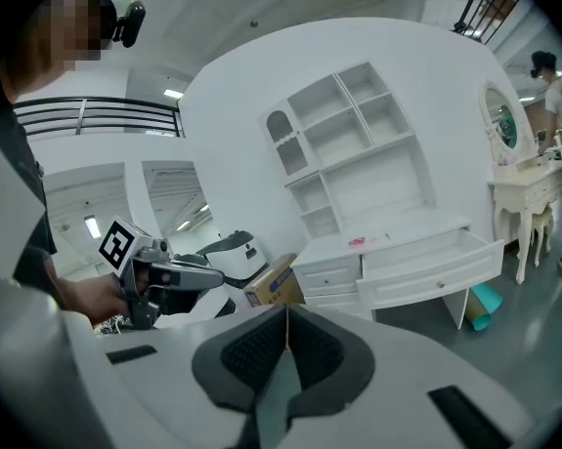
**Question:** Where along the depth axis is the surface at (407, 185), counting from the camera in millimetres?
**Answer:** 927

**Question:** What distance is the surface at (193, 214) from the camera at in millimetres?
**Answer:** 4889

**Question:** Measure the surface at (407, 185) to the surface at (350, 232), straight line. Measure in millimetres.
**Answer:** 610

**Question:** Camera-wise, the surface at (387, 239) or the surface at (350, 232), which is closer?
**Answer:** surface at (387, 239)

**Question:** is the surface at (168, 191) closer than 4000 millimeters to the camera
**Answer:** yes

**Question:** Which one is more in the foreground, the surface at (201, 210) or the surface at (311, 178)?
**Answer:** surface at (311, 178)

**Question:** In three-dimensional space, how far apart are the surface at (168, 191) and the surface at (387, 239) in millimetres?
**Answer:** 3939

